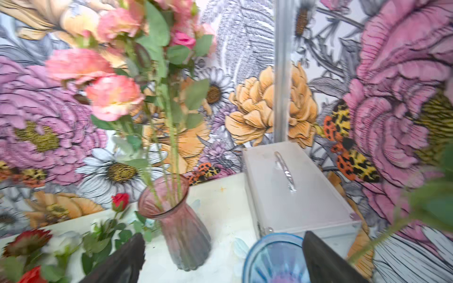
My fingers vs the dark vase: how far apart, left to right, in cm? Left: 8.0 cm.
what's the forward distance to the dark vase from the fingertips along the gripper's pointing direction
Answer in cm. 16.0 cm.
